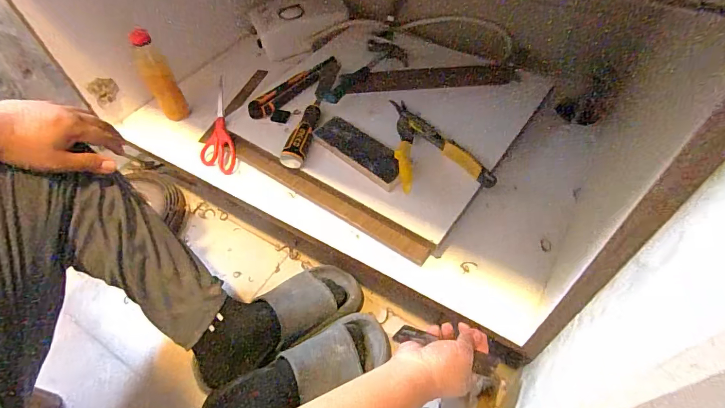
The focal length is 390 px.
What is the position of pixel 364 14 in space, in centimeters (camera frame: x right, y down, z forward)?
(0.5, -44.1, 90.2)

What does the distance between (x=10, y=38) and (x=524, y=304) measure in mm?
1149

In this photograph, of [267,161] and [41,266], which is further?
[267,161]

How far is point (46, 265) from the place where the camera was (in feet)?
1.533

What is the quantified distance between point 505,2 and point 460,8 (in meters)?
0.091

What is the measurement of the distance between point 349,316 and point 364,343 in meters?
0.053

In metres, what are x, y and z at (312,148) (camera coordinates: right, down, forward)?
(-0.084, -0.092, 0.647)

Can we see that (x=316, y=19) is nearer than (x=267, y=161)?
No

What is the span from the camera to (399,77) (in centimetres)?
76.6

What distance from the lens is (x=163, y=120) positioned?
820 mm

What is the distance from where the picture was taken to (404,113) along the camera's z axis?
675mm

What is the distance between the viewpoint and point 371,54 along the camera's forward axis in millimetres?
873

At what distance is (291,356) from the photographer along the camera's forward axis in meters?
0.550

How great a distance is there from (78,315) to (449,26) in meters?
0.928

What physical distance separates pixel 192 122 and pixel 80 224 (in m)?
0.373

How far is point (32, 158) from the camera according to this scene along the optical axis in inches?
18.19

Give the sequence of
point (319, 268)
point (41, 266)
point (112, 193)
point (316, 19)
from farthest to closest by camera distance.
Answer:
point (316, 19) → point (319, 268) → point (112, 193) → point (41, 266)

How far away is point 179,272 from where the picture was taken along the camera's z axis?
0.557 m

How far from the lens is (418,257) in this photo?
54.8cm

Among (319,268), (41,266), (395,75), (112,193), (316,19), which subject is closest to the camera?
(41,266)

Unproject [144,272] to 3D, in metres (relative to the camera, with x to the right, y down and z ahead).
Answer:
(-0.297, 0.093, 0.527)

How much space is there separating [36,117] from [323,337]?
0.464 meters
